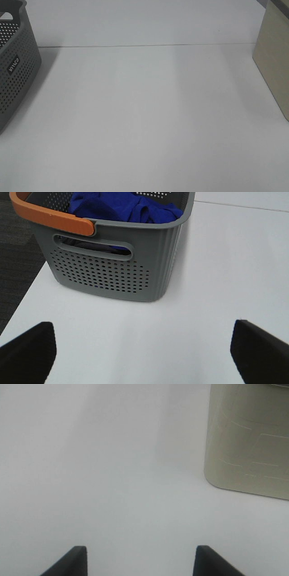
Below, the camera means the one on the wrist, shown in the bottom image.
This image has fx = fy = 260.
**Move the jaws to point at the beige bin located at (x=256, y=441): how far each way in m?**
0.143 to the right / 0.025 up

